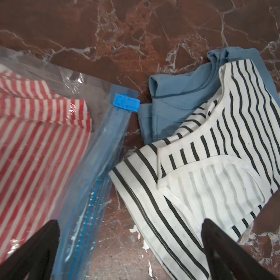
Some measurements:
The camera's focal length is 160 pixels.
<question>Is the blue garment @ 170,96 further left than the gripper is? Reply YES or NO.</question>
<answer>NO</answer>
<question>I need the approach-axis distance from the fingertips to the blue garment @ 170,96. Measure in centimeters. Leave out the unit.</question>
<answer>16.4</answer>
